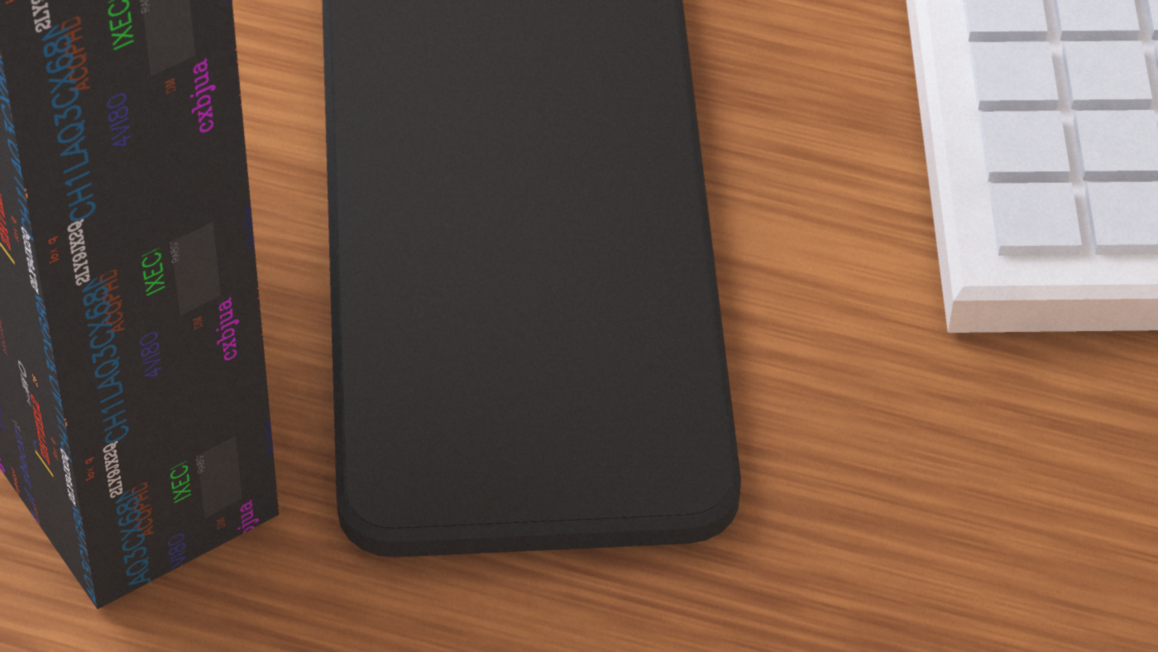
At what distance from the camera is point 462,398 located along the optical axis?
62.8 centimetres

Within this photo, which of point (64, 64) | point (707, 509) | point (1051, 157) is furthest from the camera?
point (1051, 157)

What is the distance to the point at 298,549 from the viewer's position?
24.23 inches

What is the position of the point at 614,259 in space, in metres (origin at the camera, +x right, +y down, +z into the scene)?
(0.007, -0.013, 0.650)

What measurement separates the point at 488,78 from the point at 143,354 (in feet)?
0.467

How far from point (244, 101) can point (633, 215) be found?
0.290 feet

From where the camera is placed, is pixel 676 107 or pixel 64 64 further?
pixel 676 107

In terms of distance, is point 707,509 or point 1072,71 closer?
point 707,509

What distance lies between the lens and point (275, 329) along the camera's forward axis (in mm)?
648

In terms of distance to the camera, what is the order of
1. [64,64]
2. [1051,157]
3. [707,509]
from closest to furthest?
[64,64] < [707,509] < [1051,157]

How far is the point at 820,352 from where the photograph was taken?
64.7cm

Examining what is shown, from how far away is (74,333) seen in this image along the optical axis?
545 millimetres

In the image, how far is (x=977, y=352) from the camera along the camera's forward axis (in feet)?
2.124

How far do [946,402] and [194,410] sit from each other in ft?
0.495

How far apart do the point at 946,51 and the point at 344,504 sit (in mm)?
162

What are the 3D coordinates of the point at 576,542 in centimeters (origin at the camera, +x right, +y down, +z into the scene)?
(-0.1, 4.0, 61.3)

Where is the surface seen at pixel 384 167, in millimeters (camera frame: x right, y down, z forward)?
(-39, -32, 663)

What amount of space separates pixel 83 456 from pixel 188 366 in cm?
2.4

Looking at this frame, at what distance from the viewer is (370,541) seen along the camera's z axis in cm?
61.1

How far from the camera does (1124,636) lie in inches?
23.90

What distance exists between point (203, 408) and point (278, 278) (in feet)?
0.257

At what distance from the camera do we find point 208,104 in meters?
0.525
